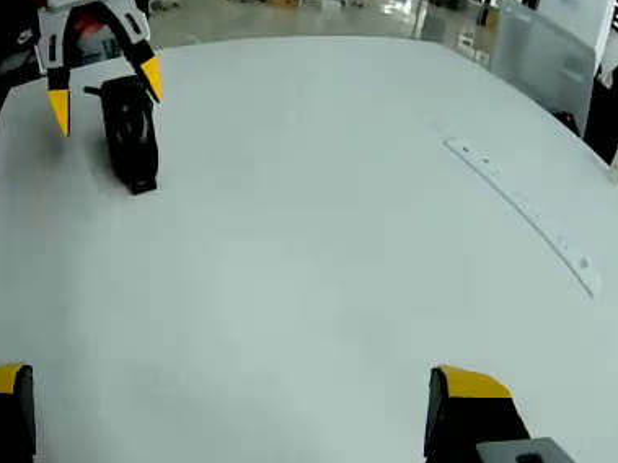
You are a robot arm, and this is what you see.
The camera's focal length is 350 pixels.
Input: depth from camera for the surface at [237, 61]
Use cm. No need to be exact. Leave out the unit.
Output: 50
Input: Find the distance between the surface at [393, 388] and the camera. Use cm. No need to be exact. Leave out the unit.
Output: 21
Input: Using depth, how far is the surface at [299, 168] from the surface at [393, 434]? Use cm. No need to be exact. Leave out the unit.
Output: 24
